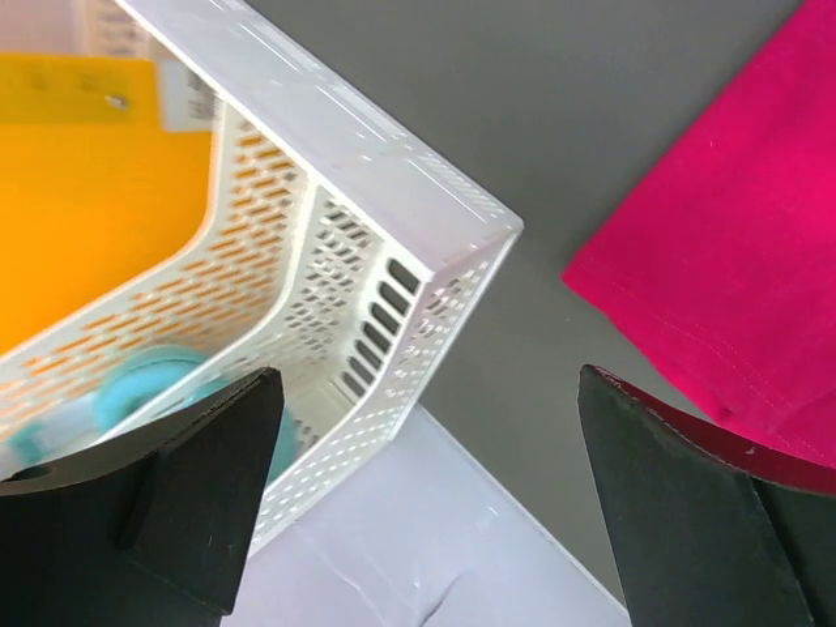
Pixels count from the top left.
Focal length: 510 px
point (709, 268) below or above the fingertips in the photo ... above
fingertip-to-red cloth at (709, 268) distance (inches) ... 6.3
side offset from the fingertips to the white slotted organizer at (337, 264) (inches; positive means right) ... -2.4
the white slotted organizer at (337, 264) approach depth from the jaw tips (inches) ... 6.5
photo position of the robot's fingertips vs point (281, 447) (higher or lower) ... higher
